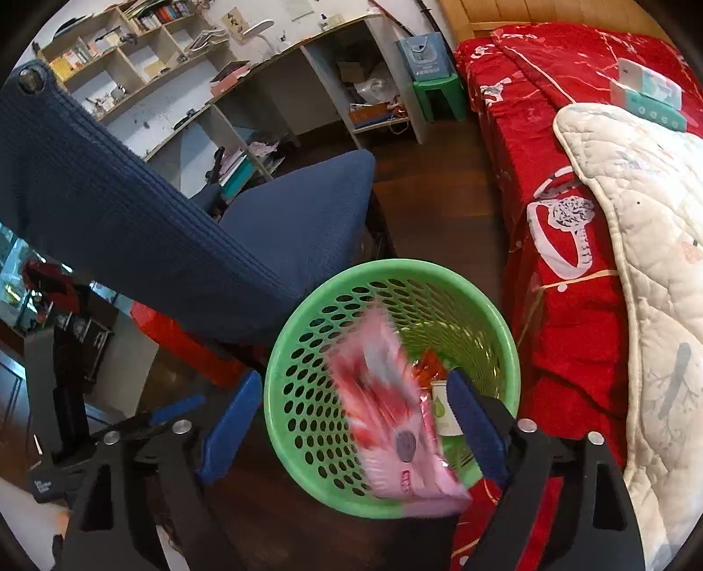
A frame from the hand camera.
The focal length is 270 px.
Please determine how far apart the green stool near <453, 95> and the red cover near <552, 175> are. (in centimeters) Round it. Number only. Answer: 131
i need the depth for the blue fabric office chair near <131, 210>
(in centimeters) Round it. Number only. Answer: 17
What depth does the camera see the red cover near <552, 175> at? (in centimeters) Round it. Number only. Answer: 27
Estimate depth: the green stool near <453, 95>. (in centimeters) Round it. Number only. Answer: 116
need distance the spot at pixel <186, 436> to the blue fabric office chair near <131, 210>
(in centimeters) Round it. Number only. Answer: 20
